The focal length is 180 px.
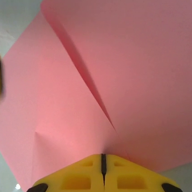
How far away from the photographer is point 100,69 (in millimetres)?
85

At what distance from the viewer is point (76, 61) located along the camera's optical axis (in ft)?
0.29

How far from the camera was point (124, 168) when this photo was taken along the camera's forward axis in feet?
0.24

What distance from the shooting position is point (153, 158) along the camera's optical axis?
0.271ft

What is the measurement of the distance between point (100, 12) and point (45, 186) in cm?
7.3

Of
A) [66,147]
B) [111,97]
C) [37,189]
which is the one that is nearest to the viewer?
[37,189]

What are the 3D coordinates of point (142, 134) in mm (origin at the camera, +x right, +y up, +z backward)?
(22, -18, -82)

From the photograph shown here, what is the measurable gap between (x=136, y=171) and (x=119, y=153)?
20 millimetres

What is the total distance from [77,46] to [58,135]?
0.05m

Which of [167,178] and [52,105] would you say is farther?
[52,105]

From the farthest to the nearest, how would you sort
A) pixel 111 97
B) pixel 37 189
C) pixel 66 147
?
1. pixel 66 147
2. pixel 111 97
3. pixel 37 189

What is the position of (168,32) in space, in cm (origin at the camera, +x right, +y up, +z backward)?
(2.8, 2.5, -6.8)

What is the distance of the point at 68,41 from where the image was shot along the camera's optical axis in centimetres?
8.9

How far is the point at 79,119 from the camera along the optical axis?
3.80 inches

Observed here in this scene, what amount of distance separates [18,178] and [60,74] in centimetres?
9.3

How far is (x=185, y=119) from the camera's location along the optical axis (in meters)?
0.07

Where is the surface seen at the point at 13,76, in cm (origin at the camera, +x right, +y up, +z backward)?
(-5.1, 1.2, -11.2)

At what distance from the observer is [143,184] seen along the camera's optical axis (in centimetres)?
6.7

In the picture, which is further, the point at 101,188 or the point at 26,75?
the point at 26,75

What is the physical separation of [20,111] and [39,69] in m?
0.03

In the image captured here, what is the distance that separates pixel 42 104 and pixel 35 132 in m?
0.02

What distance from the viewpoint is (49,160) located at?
0.11m
